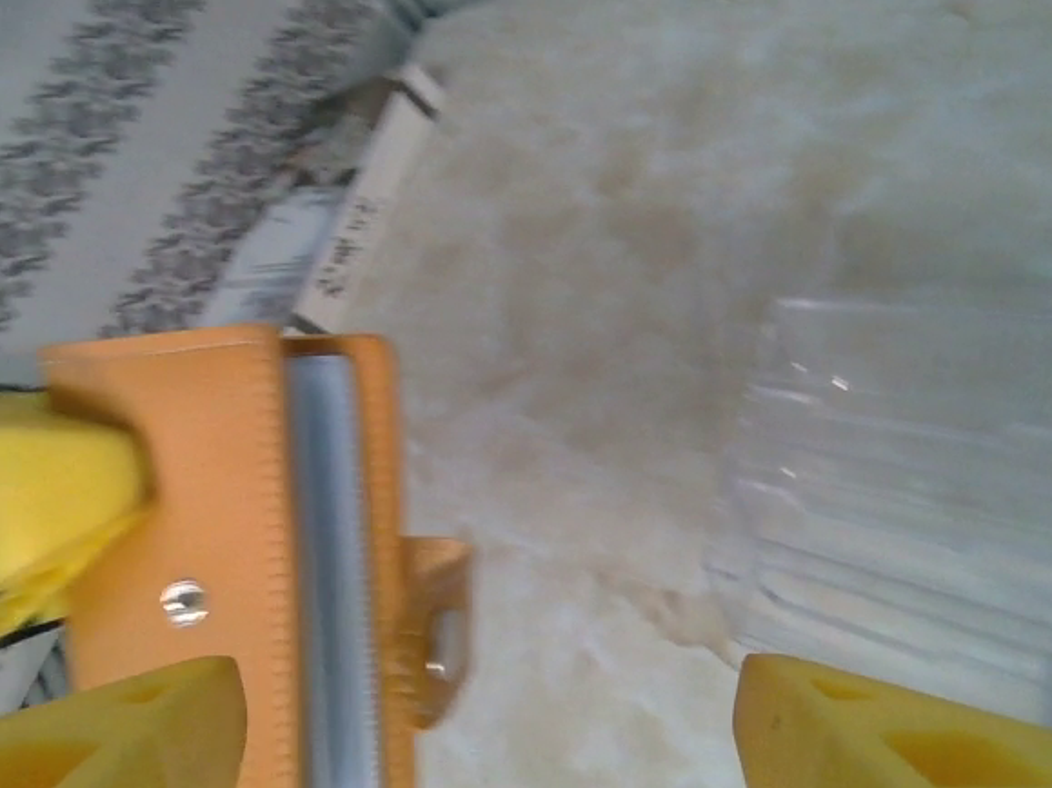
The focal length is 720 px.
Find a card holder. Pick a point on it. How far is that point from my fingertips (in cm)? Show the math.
Where the fingertips would meet: at (492, 691), depth ≈ 9.3 cm
Card holder: at (271, 560), depth ≈ 12.9 cm
Ahead = object depth − fingertip depth = 12.9 − 9.3 = 3.6 cm
Right of the fingertips ≈ -4.0 cm
Down from the fingertips ≈ -1.0 cm
Straight-line distance = √(ahead² + right² + down²) = √(3.6² + (-4.0)² + (-1.0)²) = 5.5 cm
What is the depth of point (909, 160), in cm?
31.6
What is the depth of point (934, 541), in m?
0.250
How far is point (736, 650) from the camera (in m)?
0.279
